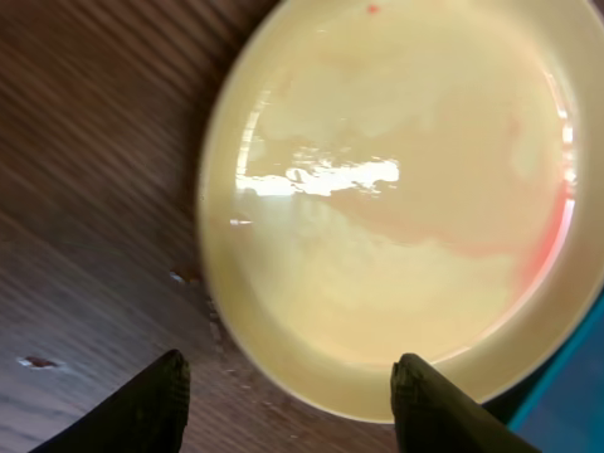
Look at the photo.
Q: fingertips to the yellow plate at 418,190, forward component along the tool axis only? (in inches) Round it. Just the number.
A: 4
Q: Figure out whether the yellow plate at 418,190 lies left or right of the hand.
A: right
